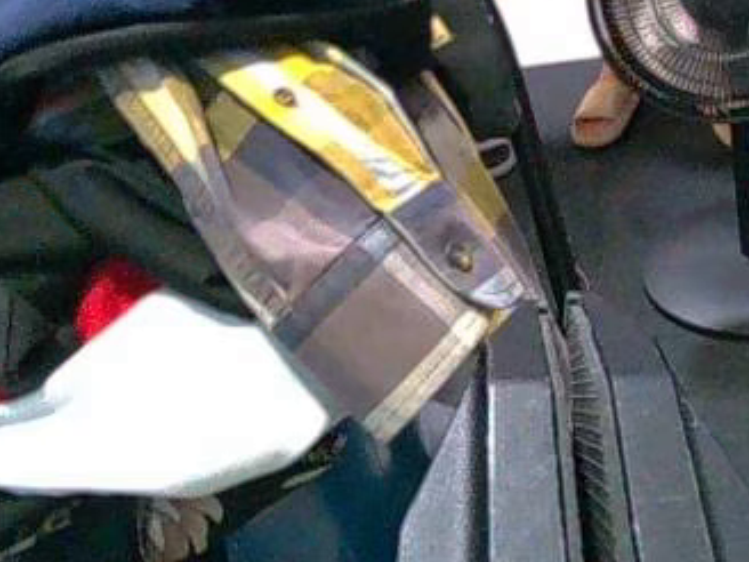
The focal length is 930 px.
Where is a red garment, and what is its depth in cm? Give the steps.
Pixel: (119, 284)
Edge pixels: (76, 318), (136, 269)
Span in the image = sqrt((136 - 76)**2 + (318 - 269)**2) = 77 px
Actual span ~ 2.6 cm
Depth = focal length * actual span / span in the image = 930 * 2.6 / 77 = 31.4 cm
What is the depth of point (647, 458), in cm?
8.0
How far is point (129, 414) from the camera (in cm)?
29.0
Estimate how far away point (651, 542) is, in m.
0.07
